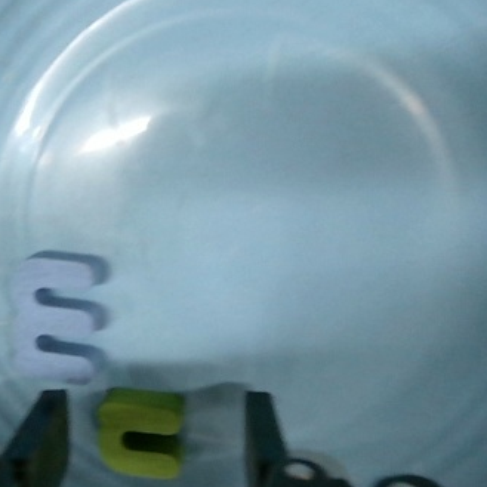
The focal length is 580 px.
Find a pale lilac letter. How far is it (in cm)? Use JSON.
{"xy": [61, 317], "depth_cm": 15.9}
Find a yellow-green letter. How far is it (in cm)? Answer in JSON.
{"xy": [142, 431], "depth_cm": 16.7}
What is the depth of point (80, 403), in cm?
16.8
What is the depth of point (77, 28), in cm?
14.7
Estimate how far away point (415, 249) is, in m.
0.149
